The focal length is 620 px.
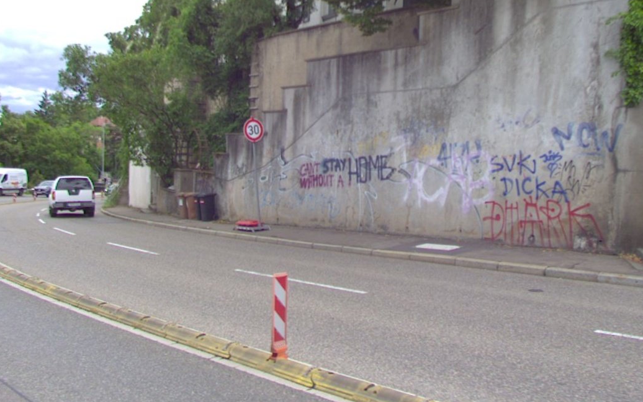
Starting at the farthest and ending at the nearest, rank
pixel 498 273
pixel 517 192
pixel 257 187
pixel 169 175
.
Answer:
pixel 169 175, pixel 257 187, pixel 517 192, pixel 498 273

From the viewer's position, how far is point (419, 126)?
13.6m

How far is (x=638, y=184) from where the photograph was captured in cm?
1020

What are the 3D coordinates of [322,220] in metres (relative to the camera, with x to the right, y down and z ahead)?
(0.04, 0.49, 16.27)

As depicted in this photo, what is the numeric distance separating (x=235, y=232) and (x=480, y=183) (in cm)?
740

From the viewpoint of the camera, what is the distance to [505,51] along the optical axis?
11.9 metres

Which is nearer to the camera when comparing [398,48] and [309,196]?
[398,48]

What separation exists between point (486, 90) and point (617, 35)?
8.81 feet

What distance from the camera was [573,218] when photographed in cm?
1097

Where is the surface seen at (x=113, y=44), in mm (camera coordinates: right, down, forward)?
(-15398, -11341, 45520)

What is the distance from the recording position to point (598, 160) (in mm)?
10583

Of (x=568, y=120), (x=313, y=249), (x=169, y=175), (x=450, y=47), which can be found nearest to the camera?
(x=568, y=120)

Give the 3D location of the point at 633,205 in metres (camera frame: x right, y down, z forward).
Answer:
(5.19, 0.07, 10.27)

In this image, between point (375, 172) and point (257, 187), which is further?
point (257, 187)

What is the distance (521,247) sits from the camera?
11764 millimetres

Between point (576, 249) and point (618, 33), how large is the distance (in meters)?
3.66

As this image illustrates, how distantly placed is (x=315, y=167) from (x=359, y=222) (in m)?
2.13

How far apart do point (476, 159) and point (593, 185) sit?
2.49m

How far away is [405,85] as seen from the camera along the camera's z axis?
547 inches

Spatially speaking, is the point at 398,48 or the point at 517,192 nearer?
the point at 517,192

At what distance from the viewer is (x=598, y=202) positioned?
34.9 ft

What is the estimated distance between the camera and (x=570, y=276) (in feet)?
31.2

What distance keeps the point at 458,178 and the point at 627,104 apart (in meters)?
3.70
